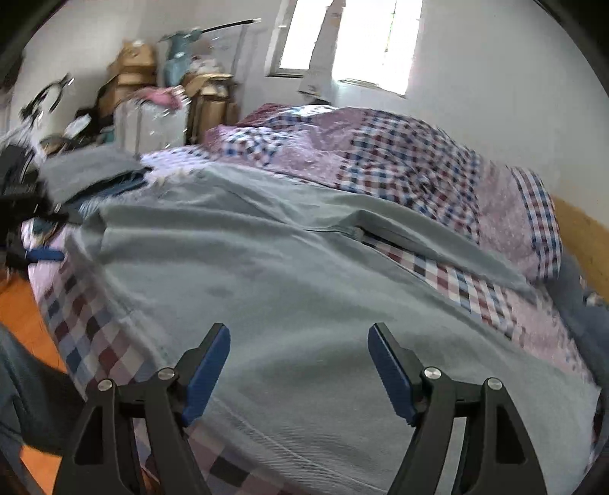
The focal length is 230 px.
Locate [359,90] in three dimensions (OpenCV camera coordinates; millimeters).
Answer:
(355, -1036, 1077)

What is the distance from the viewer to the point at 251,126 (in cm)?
99.6

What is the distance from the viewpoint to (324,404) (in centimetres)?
14.8

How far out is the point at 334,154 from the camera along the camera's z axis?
77.0cm

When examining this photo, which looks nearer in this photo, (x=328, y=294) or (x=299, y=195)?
(x=328, y=294)

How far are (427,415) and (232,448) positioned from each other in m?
0.13

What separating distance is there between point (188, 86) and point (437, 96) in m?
1.49

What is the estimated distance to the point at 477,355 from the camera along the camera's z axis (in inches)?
7.79

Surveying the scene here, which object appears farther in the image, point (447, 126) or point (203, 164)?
point (447, 126)

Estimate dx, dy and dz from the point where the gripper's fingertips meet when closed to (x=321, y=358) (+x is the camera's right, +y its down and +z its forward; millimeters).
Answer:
(16, 39, 48)

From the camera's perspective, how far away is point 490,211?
2.090ft

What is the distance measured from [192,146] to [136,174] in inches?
24.92

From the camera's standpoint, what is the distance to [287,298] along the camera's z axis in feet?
0.74

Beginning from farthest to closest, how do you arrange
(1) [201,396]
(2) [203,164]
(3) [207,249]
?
(2) [203,164], (3) [207,249], (1) [201,396]

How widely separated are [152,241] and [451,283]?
0.46 metres

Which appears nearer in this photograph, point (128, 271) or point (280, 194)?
point (128, 271)

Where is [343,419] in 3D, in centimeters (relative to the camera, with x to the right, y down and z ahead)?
(3.1, 11.2, 14.1)

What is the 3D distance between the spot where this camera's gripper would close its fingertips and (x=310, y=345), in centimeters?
6.4

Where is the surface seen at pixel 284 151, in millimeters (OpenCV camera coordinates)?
(-52, -383, 730)

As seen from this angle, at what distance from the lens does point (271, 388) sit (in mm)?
153

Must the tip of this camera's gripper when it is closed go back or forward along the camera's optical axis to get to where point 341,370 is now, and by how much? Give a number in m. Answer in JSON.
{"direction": "forward", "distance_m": 0.042}

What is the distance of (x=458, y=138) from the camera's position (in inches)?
37.40

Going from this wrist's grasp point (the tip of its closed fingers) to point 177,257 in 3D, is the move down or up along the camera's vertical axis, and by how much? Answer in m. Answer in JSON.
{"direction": "up", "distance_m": 0.044}

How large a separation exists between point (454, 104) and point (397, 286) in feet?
4.34

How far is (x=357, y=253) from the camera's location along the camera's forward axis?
12.88 inches

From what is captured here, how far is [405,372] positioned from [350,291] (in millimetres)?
176

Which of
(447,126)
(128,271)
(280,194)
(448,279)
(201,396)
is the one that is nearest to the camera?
(201,396)
